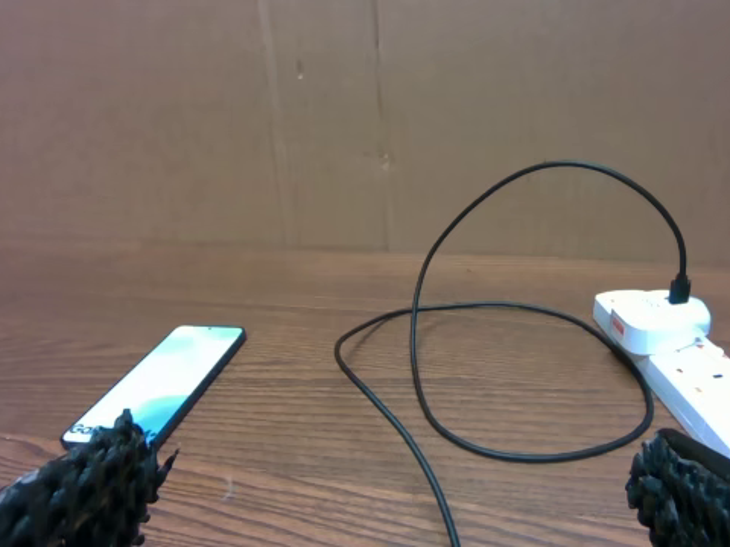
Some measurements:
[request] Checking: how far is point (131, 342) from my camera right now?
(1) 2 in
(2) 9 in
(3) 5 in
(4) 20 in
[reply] 4
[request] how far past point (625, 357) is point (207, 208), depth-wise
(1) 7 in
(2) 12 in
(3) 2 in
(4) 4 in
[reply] 2
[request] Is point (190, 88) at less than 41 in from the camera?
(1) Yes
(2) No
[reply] 1
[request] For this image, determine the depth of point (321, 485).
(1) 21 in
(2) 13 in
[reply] 2
